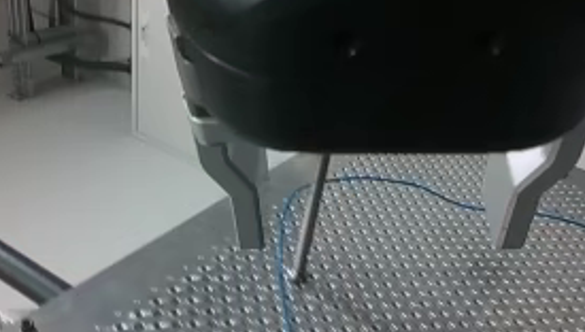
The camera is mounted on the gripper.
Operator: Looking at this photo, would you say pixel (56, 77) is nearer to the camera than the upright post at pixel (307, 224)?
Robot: No
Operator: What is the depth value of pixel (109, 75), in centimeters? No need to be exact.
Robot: Approx. 242 cm
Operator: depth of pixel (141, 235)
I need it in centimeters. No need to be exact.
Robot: Approx. 169 cm
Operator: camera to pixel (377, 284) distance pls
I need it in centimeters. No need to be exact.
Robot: Approx. 61 cm
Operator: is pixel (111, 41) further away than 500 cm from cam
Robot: No
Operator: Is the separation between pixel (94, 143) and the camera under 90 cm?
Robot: No
